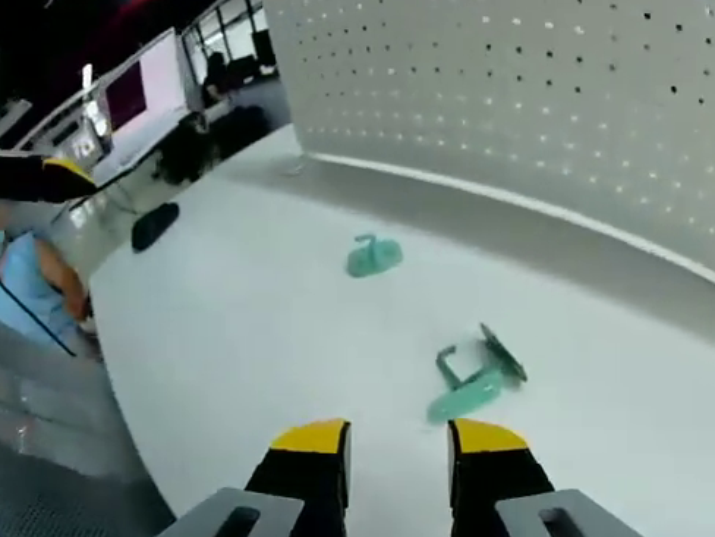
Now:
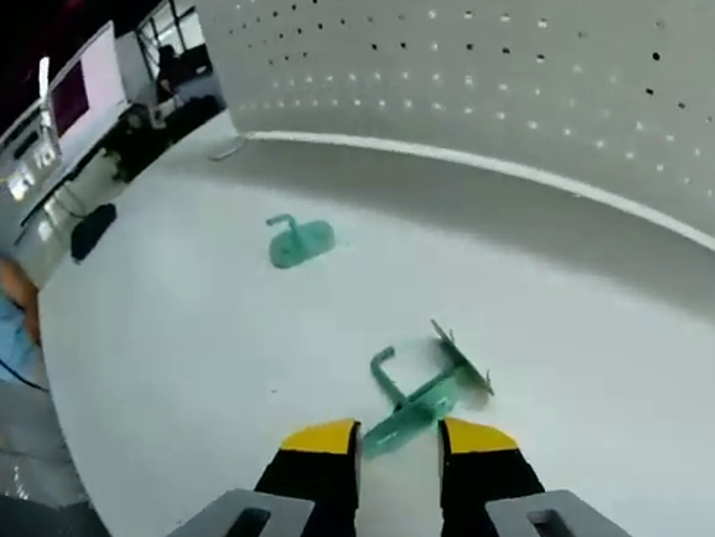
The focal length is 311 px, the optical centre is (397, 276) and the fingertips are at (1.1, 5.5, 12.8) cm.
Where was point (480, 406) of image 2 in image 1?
[516, 391]
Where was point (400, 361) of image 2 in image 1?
[459, 356]
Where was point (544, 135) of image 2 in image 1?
[574, 182]
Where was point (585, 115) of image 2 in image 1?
[608, 165]
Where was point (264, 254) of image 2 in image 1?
[339, 264]
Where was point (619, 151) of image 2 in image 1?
[635, 196]
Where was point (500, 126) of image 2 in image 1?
[540, 173]
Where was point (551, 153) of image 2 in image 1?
[580, 197]
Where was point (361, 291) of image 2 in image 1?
[426, 300]
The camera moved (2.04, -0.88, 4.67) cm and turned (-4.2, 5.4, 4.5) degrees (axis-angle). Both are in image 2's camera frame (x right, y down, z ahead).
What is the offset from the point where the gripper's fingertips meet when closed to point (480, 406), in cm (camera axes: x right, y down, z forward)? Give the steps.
Same point in image 1: (516, 391)
Lens distortion: large, but it has little effect on this depth
Corrected for the turn = (516, 391) rotated by (4.2, -5.4, -4.5) degrees = (488, 355)
Parallax in y = 355 - 406 = -51 px
Pixels from centre = 355 - 276 = 79 px
Depth = (focal length * move down - pixels from centre * move ahead) / parallax = (311 * (-0.88) - 79 * 4.67) / (-51) = (-273.68 - 368.93) / (-51) = -642.61 / (-51) = 12.6 cm
Right of the camera: about 3.7 cm
Down from the camera: about 5.7 cm
Offset = (right, down, depth) - fingertips = (3.7, 5.7, 12.6) - (1.1, 5.5, 12.8) = (2.6, 0.2, -0.2) cm
Would closing now pinch that exact spot? maybe
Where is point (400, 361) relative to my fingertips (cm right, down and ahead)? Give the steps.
Same point in image 1: (459, 356)
Lens distortion: small
Corrected for the turn = (459, 356) rotated by (4.2, -5.4, -4.5) degrees = (433, 327)
Parallax in y = 327 - 361 = -34 px
Pixels from centre = 327 - 276 = 51 px
Depth = (focal length * move down - pixels from centre * move ahead) / parallax = (311 * (-0.88) - 51 * 4.67) / (-34) = (-273.68 - 238.17) / (-34) = -511.85 / (-34) = 15.1 cm
Right of the camera = (x - centre x) * depth / focal length = (400 - 397) * 15.1 / 311 = 0.1 cm
Down from the camera = (y - centre y) * depth / focal length = (361 - 276) * 15.1 / 311 = 4.1 cm
Offset = (right, down, depth) - fingertips = (0.1, 4.1, 15.1) - (1.1, 5.5, 12.8) = (-1.0, -1.4, 2.3) cm
Would closing now pinch that exact spot? no
